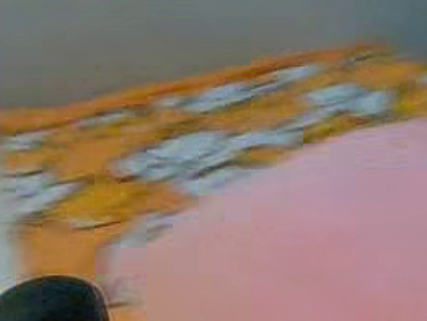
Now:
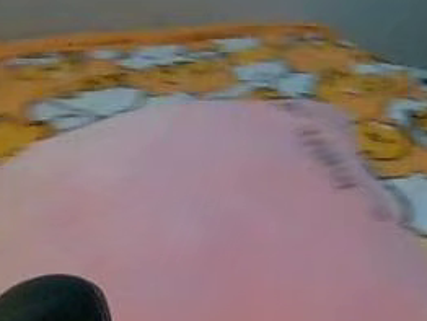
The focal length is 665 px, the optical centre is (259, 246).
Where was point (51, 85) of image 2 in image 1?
[127, 140]
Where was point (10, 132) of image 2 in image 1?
[104, 191]
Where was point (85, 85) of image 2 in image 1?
[161, 134]
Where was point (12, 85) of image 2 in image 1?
[90, 145]
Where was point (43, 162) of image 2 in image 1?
[232, 216]
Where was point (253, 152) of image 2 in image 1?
out of view
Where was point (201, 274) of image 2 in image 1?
out of view
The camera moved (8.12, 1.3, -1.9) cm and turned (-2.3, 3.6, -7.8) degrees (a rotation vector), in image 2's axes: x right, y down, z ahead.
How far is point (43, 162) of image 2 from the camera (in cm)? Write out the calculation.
In image 1: (232, 216)
Lens distortion: small
Without the rotation = (232, 216) rotated by (2.3, -3.6, 7.8) degrees = (196, 183)
Shift in x = 196 - 43 = 153 px
Pixels from centre = 196 - 259 = -63 px
Depth = (focal length * move right - pixels from centre * move ahead) / shift = (665 * 8.12 - (-63) * (-1.9)) / 153 = (5399.8 - 119.7) / 153 = 5280.1 / 153 = 34.5 cm
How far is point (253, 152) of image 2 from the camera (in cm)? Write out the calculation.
In image 1: out of view, so can't triangulate
Depth ~ 31.6 cm
